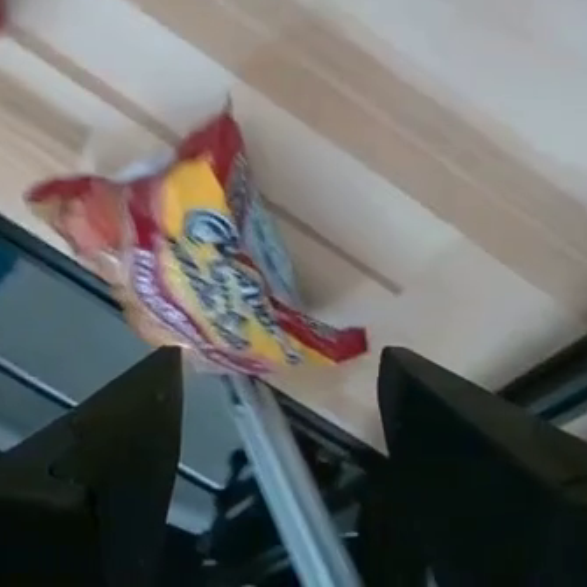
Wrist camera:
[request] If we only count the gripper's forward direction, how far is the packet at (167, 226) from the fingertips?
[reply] 10.4 cm
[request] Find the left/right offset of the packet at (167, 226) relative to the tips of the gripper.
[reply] left 3.4 cm
